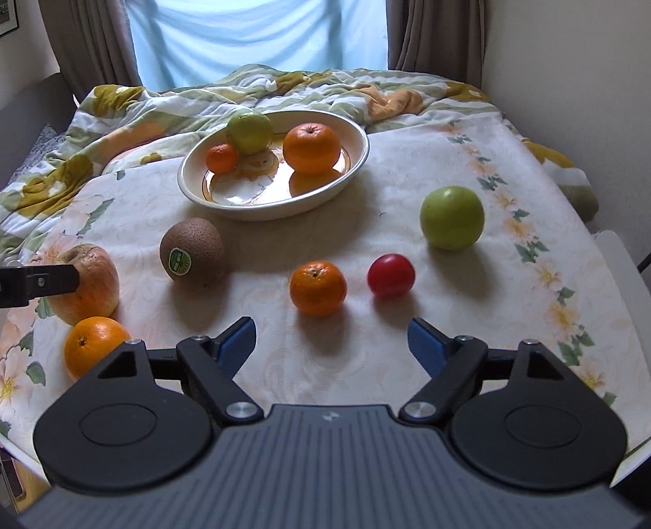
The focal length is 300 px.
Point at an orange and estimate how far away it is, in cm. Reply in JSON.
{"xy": [317, 285], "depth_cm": 18.6}
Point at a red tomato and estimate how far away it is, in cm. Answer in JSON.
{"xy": [392, 274], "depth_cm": 19.5}
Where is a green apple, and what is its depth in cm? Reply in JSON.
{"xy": [451, 212], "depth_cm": 20.8}
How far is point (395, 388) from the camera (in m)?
0.164
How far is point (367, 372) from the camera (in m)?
0.173
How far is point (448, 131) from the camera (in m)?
0.375
